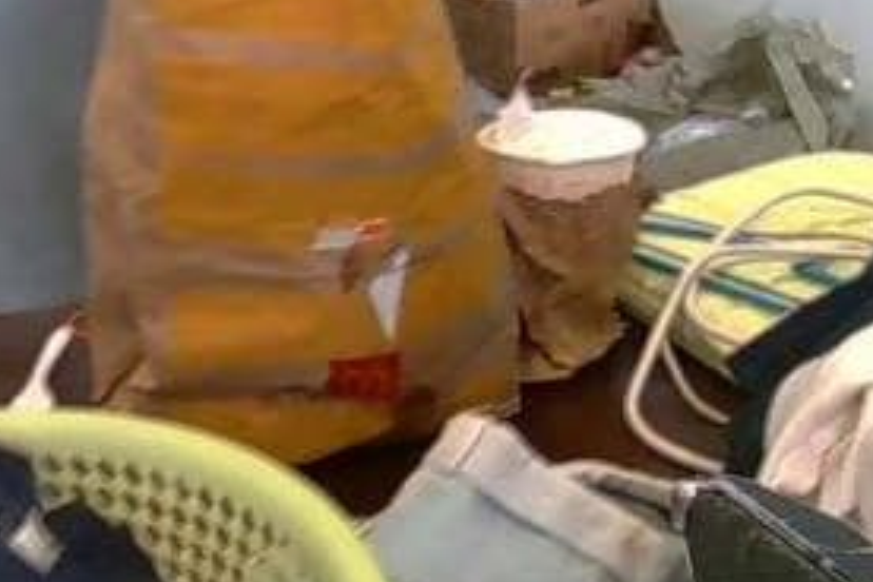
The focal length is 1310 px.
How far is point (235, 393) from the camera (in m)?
0.631
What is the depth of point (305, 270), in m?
0.583
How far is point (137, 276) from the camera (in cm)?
60.6
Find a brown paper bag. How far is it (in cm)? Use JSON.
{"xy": [302, 298], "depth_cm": 59.2}
